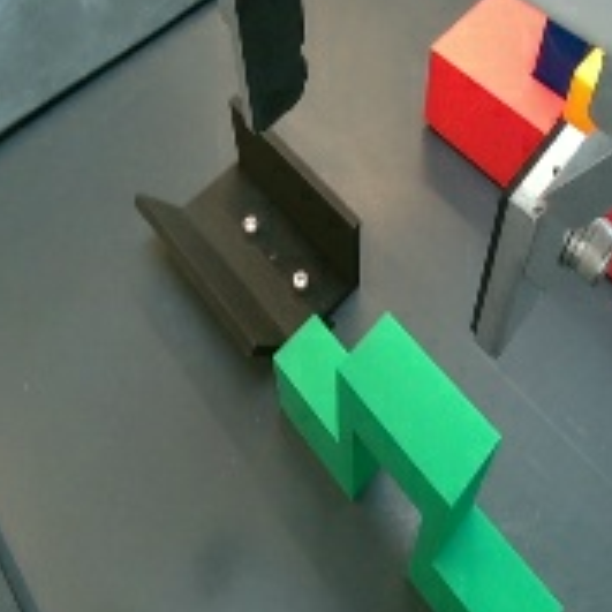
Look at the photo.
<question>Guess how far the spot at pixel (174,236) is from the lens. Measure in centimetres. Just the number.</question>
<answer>34.2</answer>
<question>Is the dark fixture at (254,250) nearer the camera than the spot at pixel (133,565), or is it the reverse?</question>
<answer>spot at pixel (133,565)</answer>
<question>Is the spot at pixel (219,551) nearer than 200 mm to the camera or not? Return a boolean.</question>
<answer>false</answer>
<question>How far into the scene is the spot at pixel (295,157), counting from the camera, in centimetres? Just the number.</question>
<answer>34.2</answer>
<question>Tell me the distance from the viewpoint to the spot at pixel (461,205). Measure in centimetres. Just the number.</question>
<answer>38.2</answer>
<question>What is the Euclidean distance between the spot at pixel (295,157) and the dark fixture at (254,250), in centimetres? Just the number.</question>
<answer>5.7</answer>
